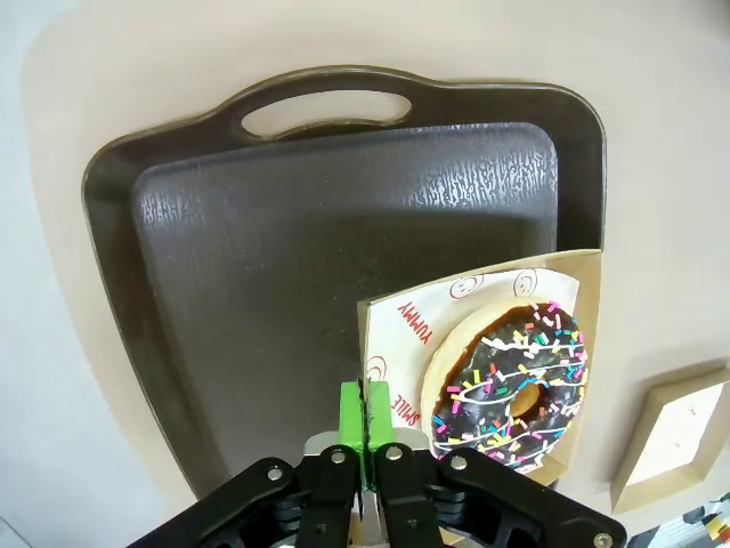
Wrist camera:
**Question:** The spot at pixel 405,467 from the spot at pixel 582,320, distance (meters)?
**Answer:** 0.132 m

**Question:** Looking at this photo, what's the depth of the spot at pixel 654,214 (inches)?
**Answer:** 8.7 in

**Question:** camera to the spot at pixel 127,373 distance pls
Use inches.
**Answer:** 10.8 in

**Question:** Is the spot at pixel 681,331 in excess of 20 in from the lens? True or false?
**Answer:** False

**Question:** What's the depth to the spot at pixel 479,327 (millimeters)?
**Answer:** 158 mm

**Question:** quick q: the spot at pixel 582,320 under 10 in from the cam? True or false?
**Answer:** True

